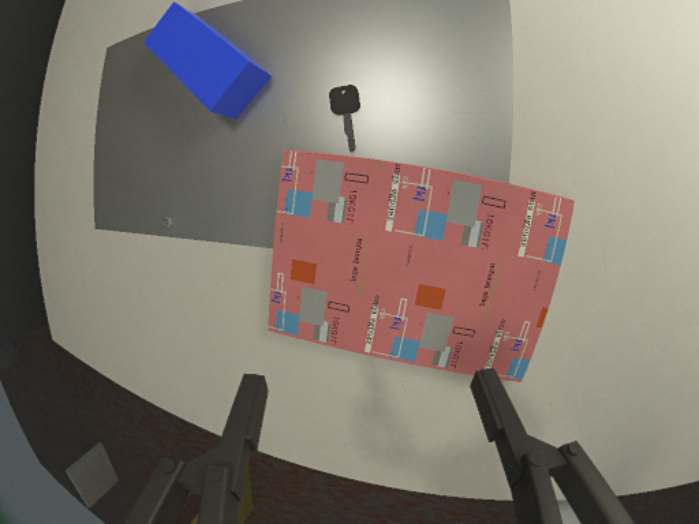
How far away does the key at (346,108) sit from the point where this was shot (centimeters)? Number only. 24.2
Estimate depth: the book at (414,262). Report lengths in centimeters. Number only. 24.9
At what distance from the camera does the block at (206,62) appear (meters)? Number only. 0.217
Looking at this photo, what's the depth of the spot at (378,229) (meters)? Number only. 0.250
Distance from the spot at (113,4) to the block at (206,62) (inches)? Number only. 11.2
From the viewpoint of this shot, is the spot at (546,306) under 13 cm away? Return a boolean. false
